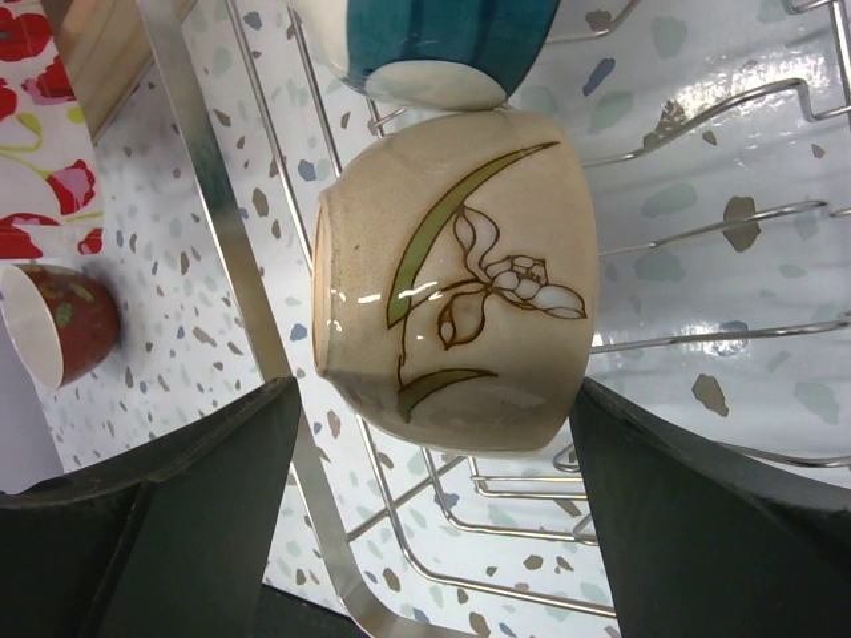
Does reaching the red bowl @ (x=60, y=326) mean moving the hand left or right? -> For the red bowl @ (x=60, y=326), it's left.
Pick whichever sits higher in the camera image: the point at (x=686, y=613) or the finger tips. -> The finger tips are higher in the camera image.
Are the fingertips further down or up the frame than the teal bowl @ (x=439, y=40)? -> The fingertips are further down in the frame.
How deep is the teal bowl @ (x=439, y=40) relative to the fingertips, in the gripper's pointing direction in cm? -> Approx. 5.5 cm.
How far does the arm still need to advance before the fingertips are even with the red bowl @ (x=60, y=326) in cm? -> 19.0 cm in the pointing direction.
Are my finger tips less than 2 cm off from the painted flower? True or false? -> false
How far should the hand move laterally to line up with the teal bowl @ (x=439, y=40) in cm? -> 0.2 cm right, approximately.
